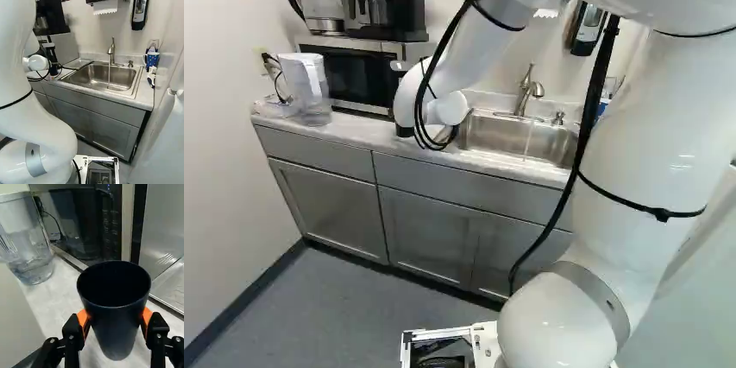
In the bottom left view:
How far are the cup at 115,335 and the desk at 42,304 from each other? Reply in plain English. Somewhere around 289 millimetres.
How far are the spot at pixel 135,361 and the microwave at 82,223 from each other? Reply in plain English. Somewhere around 325 millimetres.
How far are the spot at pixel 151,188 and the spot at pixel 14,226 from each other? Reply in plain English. Somewhere around 330 millimetres.
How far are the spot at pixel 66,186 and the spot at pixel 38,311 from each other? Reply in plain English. Somewhere around 319 millimetres.
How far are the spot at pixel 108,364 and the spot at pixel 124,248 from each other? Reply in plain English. Somewhere around 218 millimetres.
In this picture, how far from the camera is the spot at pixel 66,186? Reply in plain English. About 283 millimetres.
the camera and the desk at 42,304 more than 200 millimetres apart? Yes
